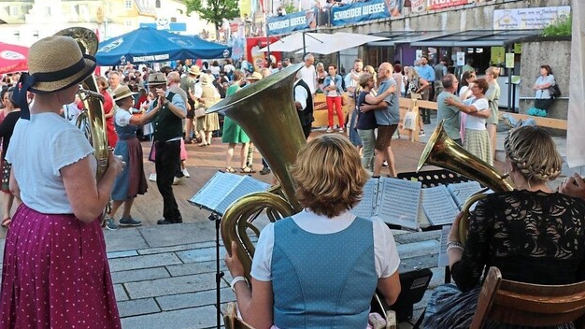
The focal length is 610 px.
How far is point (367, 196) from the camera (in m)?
3.172
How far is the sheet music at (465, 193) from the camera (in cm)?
335.4
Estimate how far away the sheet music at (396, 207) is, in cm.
313.5
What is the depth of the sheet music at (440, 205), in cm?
323.6
